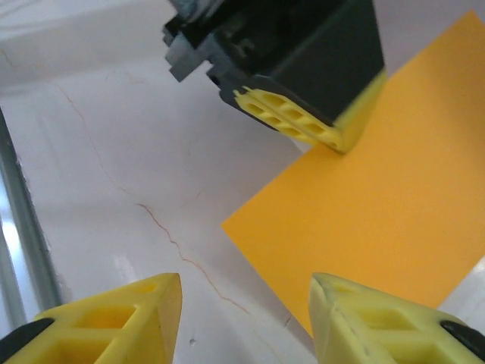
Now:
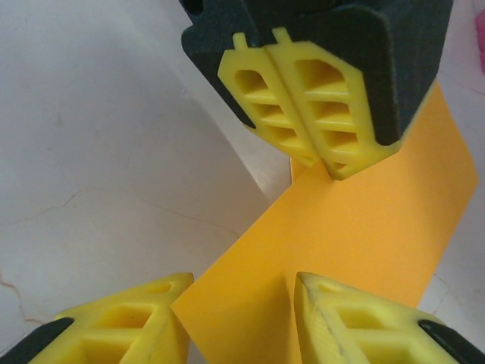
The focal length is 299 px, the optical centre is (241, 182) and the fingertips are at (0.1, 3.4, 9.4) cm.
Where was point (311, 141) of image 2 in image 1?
[305, 132]
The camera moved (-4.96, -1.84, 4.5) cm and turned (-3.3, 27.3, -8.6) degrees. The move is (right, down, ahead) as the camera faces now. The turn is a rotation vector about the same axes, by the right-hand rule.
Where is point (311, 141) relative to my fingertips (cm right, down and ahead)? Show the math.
Match in image 1: (305, 132)
Lens distortion: small
Corrected for the turn = (305, 132) rotated by (3.3, -27.3, 8.6) degrees = (169, 113)
Disparity in x = 169 - 311 = -142 px
Pixels from centre = 169 - 241 = -72 px
Depth = (focal length * move right - pixels from centre * move ahead) / disparity = (299 * (-4.96) - (-72) * 4.5) / (-142) = (-1483.04 - (-324)) / (-142) = -1159.04 / (-142) = 8.2 cm
Right of the camera = (x - centre x) * depth / focal length = (311 - 241) * 8.2 / 299 = 1.9 cm
Down from the camera = (y - centre y) * depth / focal length = (141 - 182) * 8.2 / 299 = -1.1 cm
Offset = (right, down, depth) - fingertips = (1.9, -1.1, 8.2) - (0.1, 3.4, 9.4) = (1.8, -4.5, -1.2) cm
Would closing now pinch that exact spot? no
